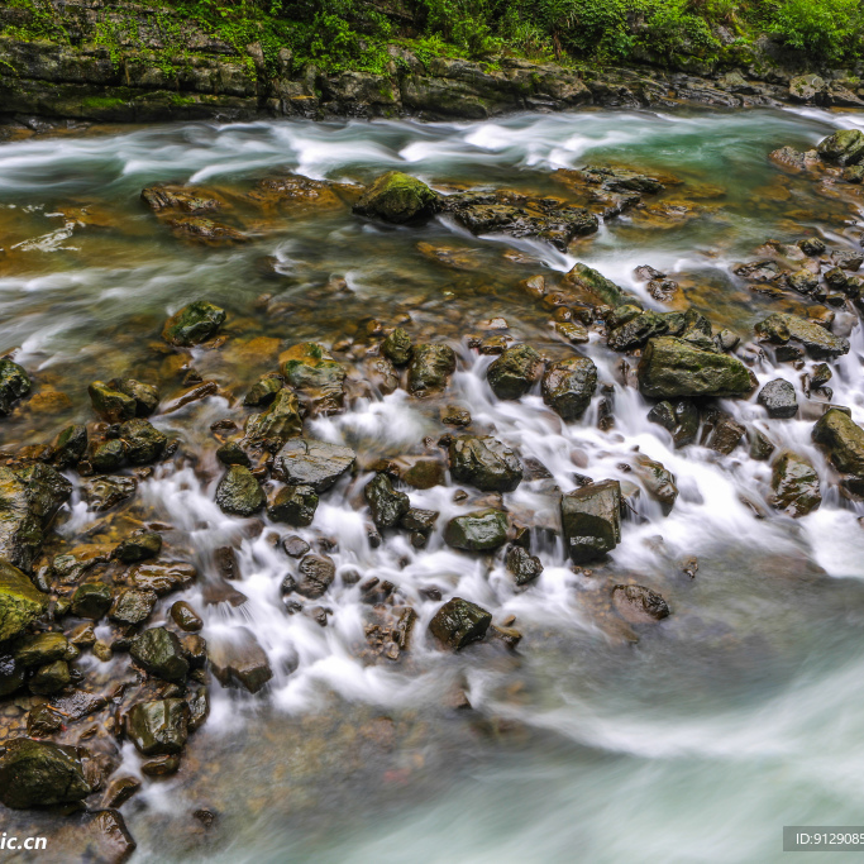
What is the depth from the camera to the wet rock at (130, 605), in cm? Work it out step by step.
Edge pixels: (110, 607), (153, 607)
Physical span across the view ≈ 28.2 cm
Span in the image = 153 − 110 = 43 px
Focal length ≈ 680 px
Distance from the camera = focal length × physical span ÷ span in the image = 680 × 28.2 ÷ 43 = 446.0 cm
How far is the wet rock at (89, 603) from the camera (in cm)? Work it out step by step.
Edge pixels: (71, 601), (113, 601)
Physical span across the view ≈ 27.6 cm
Span in the image = 113 − 71 = 42 px
Distance from the camera = focal length × physical span ÷ span in the image = 680 × 27.6 ÷ 42 = 446.9 cm
